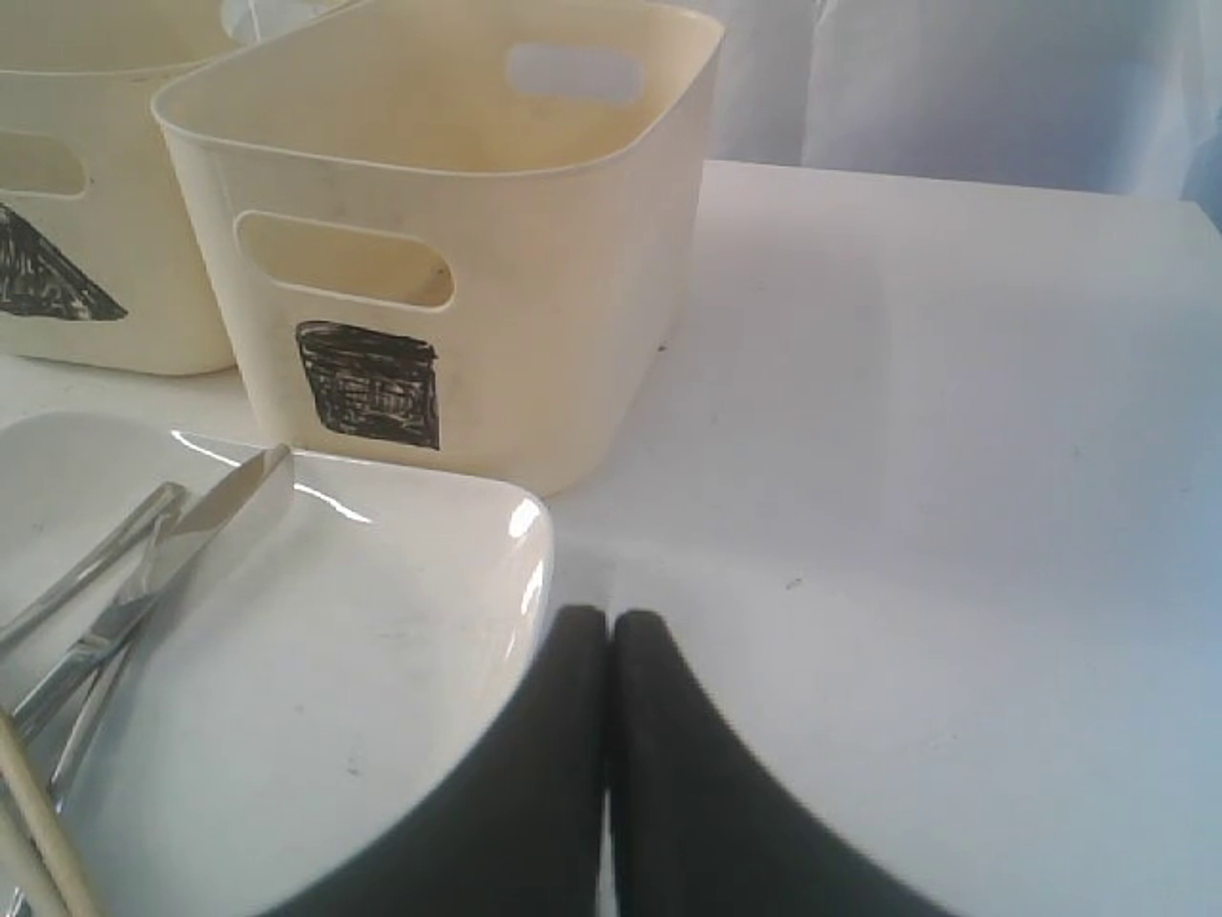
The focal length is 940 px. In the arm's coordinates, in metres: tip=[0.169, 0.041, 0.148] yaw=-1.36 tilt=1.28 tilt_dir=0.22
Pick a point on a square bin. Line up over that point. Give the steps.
Square bin: at (516, 287)
Going straight down, the gripper lands: below the picture
Offset right in the picture ~ -0.031 m
Offset up in the picture ~ 0.201 m
Picture right, in the arm's axes = (cos(yaw), sin(yaw)) = (cos(-1.36), sin(-1.36)) = (0.209, -0.978)
Picture up, in the arm's axes = (-sin(yaw), cos(yaw)) = (0.978, 0.209)
Move = offset right * picture right + offset up * picture up = -0.031 * (0.209, -0.978) + 0.201 * (0.978, 0.209) = (0.190, 0.072) m
New position = tip + move = (0.169, 0.041) + (0.190, 0.072) = (0.359, 0.113) m
Distance to move = sqrt(0.190**2 + 0.072**2) = 0.203 m
Lined up before moving (within 0.02 m)? 0.203 >= 0.02, so no
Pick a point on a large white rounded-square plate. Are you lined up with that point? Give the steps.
Large white rounded-square plate: at (346, 650)
Going straight down, the gripper lands: below the picture
Offset right in the picture ~ -0.091 m
Offset up in the picture ~ 0.131 m
Picture right, in the arm's axes = (cos(yaw), sin(yaw)) = (cos(-1.36), sin(-1.36)) = (0.209, -0.978)
Picture up, in the arm's axes = (-sin(yaw), cos(yaw)) = (0.978, 0.209)
Move = offset right * picture right + offset up * picture up = -0.091 * (0.209, -0.978) + 0.131 * (0.978, 0.209) = (0.109, 0.116) m
New position = tip + move = (0.169, 0.041) + (0.109, 0.116) = (0.278, 0.157) m
Distance to move = sqrt(0.109**2 + 0.116**2) = 0.159 m
Lined up (within 0.02 m)? 0.159 >= 0.02, so no
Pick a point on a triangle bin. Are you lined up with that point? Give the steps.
Triangle bin: at (117, 211)
Going straight down, the gripper lands: below the picture
Offset right in the picture ~ -0.196 m
Offset up in the picture ~ 0.278 m
Picture right, in the arm's axes = (cos(yaw), sin(yaw)) = (cos(-1.36), sin(-1.36)) = (0.209, -0.978)
Picture up, in the arm's axes = (-sin(yaw), cos(yaw)) = (0.978, 0.209)
Move = offset right * picture right + offset up * picture up = -0.196 * (0.209, -0.978) + 0.278 * (0.978, 0.209) = (0.231, 0.250) m
New position = tip + move = (0.169, 0.041) + (0.231, 0.250) = (0.400, 0.291) m
Distance to move = sqrt(0.231**2 + 0.250**2) = 0.340 m
Lined up (within 0.02 m)? 0.340 >= 0.02, so no
